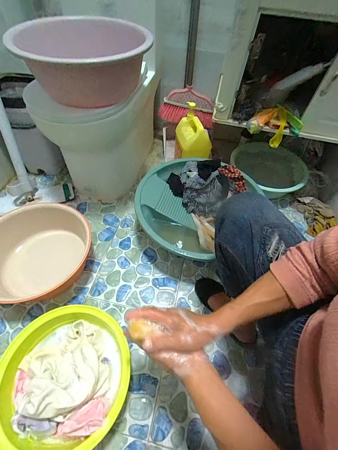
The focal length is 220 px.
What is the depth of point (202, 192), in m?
0.826
